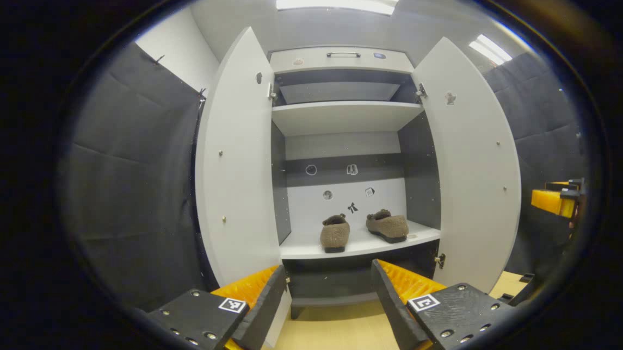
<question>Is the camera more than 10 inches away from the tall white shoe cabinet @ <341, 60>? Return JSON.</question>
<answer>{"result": true}</answer>
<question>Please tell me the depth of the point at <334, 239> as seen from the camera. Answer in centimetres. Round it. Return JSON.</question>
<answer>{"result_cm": 42}</answer>
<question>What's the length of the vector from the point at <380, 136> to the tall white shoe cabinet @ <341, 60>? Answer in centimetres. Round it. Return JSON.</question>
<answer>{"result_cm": 42}</answer>
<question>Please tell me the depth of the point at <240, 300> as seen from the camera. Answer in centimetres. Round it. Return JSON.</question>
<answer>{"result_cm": 8}</answer>
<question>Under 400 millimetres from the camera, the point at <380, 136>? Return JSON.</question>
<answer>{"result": false}</answer>
